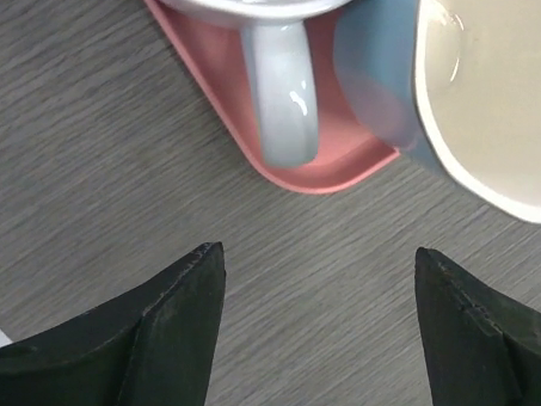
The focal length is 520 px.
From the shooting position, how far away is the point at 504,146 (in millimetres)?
152

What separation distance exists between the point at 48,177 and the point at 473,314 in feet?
0.59

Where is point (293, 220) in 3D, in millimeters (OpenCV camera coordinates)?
(11, 8, 232)

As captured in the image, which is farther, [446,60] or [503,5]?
[446,60]

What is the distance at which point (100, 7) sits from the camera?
20.0 cm

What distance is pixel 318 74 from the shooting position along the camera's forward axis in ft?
0.70

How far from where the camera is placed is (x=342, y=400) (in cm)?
26.2

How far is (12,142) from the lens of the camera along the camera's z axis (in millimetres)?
210

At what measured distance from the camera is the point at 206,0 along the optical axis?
0.12 meters

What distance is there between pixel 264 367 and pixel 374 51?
17.1 cm

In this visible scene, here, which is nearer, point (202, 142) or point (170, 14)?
point (170, 14)

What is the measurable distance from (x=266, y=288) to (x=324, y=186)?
0.187 feet

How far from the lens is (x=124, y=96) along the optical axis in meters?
0.21

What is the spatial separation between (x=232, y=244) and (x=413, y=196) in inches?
3.39

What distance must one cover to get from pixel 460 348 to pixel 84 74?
0.17 m

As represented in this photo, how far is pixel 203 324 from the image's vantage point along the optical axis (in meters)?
0.13

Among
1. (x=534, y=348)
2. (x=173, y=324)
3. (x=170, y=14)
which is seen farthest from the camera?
(x=170, y=14)

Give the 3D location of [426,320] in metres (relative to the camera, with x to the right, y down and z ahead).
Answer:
(0.040, 0.030, 0.128)

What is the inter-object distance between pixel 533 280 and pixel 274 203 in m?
0.14

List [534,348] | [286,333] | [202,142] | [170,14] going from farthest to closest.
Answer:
1. [286,333]
2. [202,142]
3. [170,14]
4. [534,348]

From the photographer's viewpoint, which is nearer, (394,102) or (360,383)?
(394,102)

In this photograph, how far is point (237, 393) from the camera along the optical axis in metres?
0.25

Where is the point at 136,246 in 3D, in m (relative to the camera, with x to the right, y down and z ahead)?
(-0.056, 0.018, 0.227)
